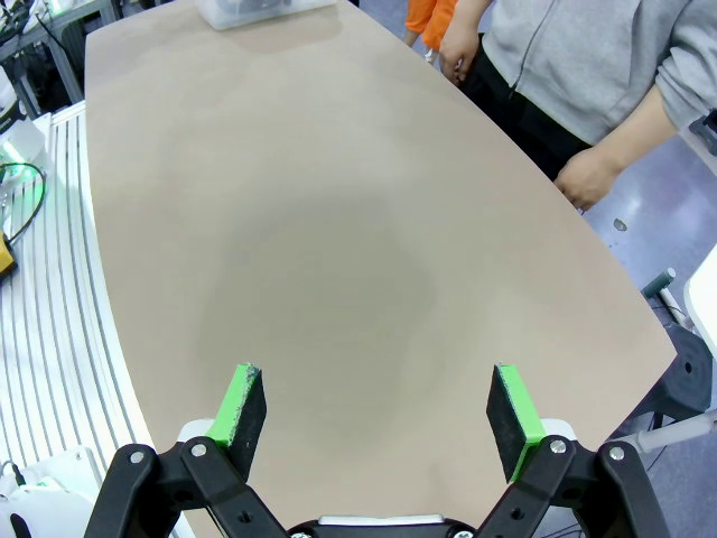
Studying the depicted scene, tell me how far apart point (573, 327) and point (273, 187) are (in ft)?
1.313

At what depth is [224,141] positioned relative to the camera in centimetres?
52.1

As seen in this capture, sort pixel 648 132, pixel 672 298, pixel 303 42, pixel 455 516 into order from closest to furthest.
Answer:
1. pixel 455 516
2. pixel 648 132
3. pixel 303 42
4. pixel 672 298

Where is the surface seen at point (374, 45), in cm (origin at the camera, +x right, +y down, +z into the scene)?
(2.6, -43.7, 67.9)

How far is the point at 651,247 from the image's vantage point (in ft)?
5.522

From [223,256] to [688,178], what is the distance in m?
2.959

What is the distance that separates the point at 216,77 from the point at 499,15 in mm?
526

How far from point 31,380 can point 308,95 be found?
632 millimetres

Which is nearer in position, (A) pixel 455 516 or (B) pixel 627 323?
(A) pixel 455 516

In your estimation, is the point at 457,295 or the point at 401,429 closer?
the point at 401,429

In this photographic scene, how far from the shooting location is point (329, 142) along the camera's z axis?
1.747 ft

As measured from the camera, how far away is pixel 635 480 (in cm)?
7.1

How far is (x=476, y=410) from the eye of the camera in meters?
0.375

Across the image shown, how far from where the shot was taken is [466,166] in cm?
53.5

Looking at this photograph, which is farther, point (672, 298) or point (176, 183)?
point (672, 298)

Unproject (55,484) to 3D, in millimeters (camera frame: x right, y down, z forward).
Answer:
(-418, 284, 383)

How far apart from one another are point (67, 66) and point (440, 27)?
5.943 feet

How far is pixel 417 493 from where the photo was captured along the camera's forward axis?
1.092ft

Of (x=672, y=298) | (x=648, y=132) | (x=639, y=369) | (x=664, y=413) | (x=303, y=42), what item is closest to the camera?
(x=639, y=369)

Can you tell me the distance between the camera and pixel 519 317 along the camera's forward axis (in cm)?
42.9

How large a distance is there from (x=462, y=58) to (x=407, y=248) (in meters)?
0.536

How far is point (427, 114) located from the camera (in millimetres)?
583

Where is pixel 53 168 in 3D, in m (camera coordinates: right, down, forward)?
(-0.666, -0.233, 0.671)
